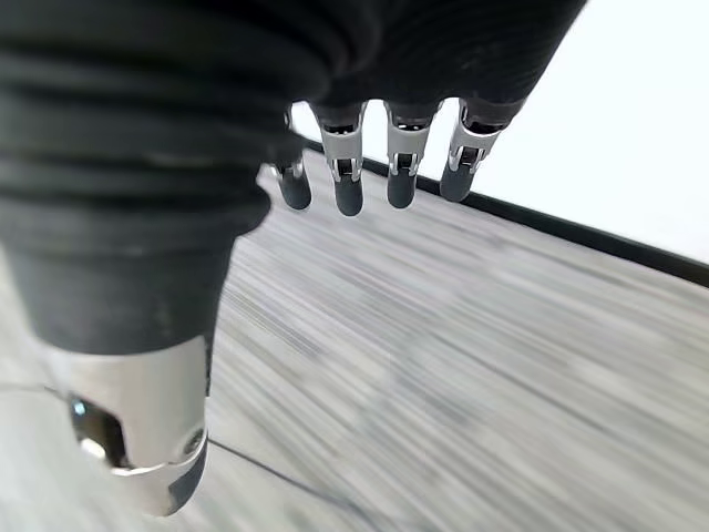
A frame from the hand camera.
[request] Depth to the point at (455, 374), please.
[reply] Roughly 68.0cm
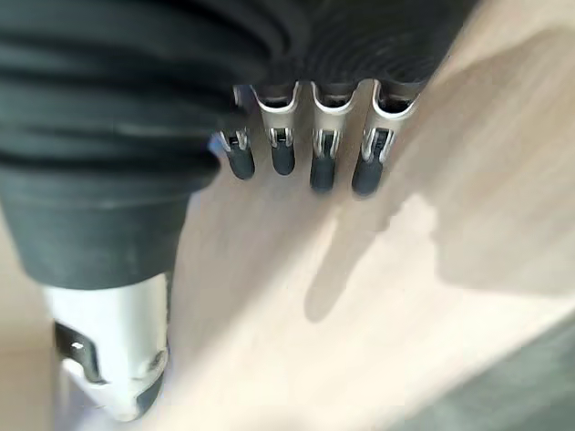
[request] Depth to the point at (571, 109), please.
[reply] Roughly 12.1cm
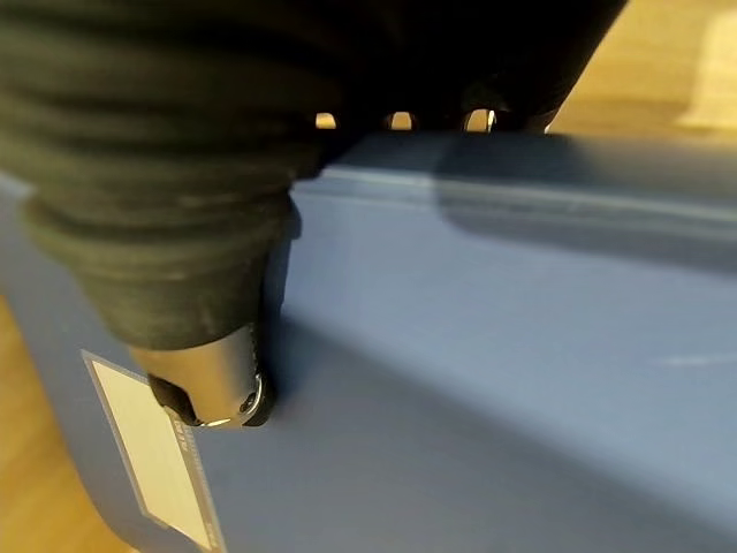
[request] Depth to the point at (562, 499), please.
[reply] Roughly 7.1cm
